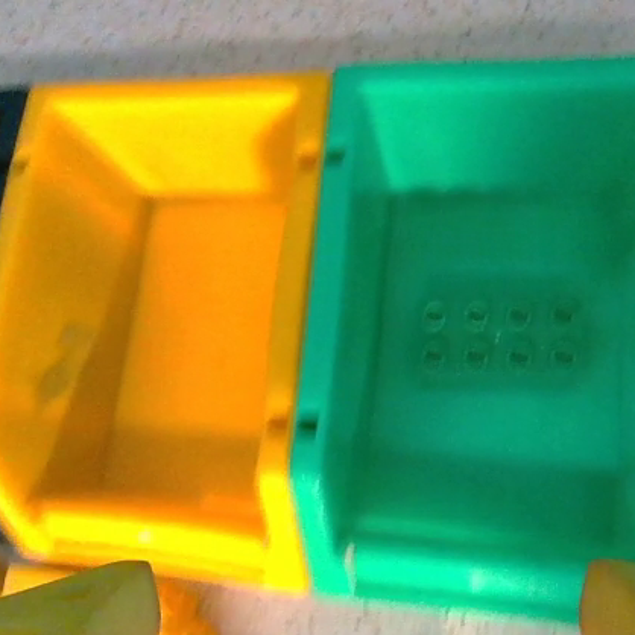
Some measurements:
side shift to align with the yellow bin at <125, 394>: Left by 11.0 cm.
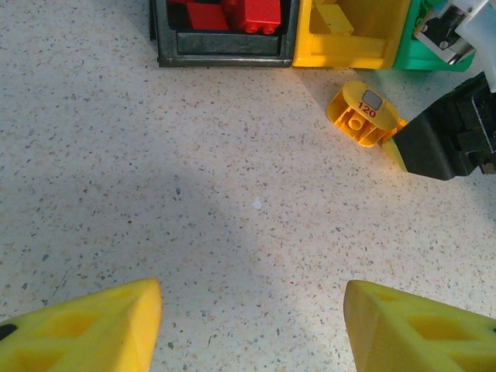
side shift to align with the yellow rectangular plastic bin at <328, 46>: Right by 7.0 cm.
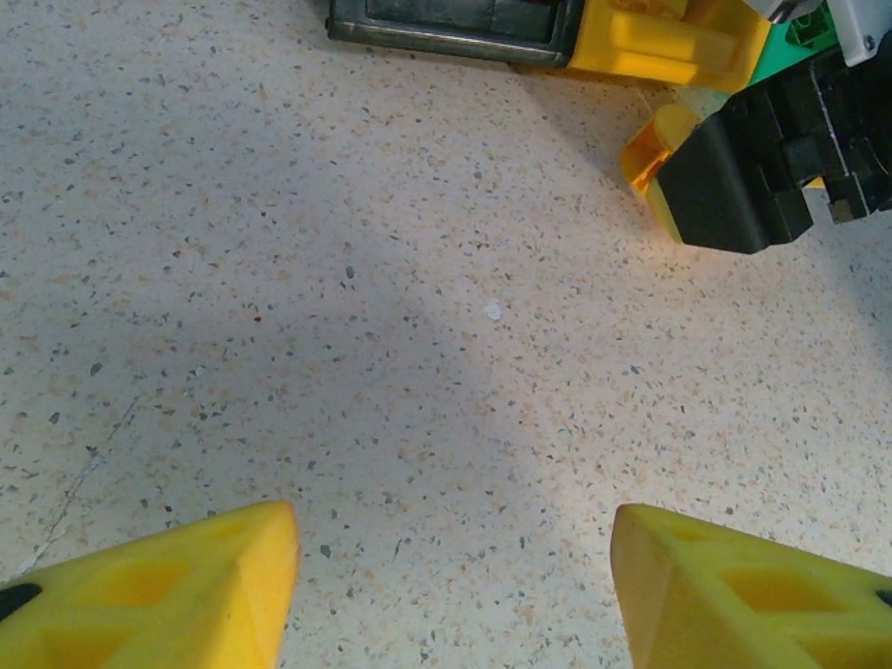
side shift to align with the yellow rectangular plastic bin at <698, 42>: Right by 13.0 cm.
